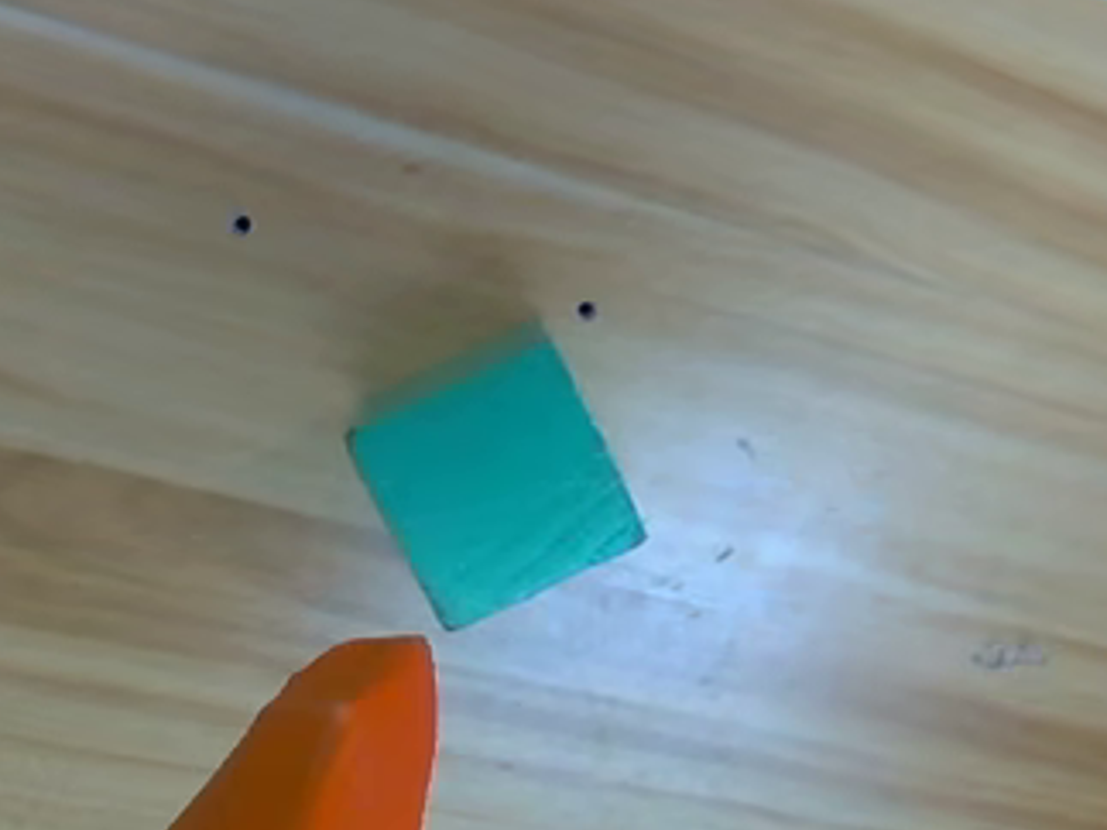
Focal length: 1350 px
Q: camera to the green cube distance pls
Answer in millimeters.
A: I'd say 236 millimeters.
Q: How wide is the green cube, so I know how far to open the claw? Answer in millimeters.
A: Looks like 41 millimeters.
